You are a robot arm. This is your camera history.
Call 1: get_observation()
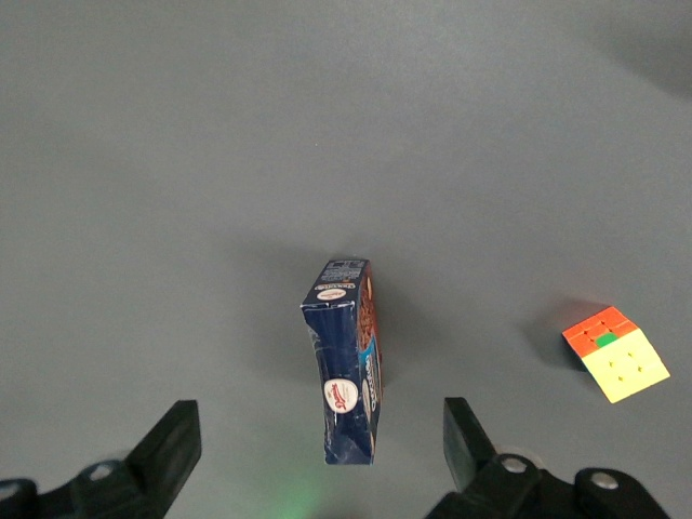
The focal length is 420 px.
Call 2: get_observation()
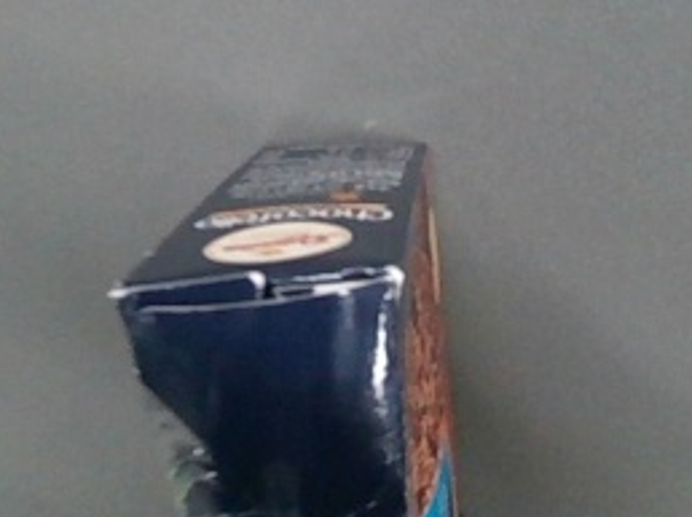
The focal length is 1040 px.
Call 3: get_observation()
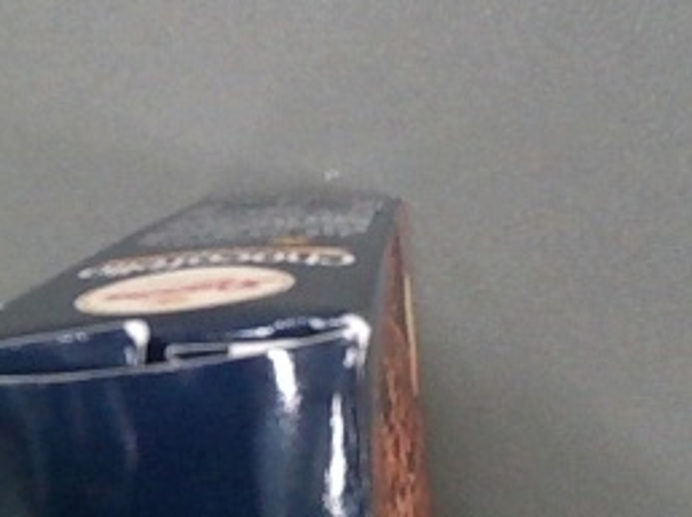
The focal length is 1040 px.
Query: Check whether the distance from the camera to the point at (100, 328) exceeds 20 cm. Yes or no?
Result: no
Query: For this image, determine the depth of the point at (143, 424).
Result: roughly 8.8 cm
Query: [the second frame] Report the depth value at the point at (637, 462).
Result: roughly 27.0 cm
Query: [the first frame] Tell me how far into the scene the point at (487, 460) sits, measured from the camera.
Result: roughly 11.0 cm
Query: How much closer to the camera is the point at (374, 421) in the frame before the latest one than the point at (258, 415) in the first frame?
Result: 37.7 cm
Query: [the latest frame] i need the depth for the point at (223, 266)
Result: roughly 12.7 cm
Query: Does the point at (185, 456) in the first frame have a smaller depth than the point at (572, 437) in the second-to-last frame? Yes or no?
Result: yes
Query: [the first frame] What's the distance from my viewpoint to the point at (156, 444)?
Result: roughly 11.8 cm
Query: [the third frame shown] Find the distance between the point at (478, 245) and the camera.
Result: roughly 21.4 cm
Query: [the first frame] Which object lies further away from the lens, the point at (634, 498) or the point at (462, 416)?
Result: the point at (462, 416)
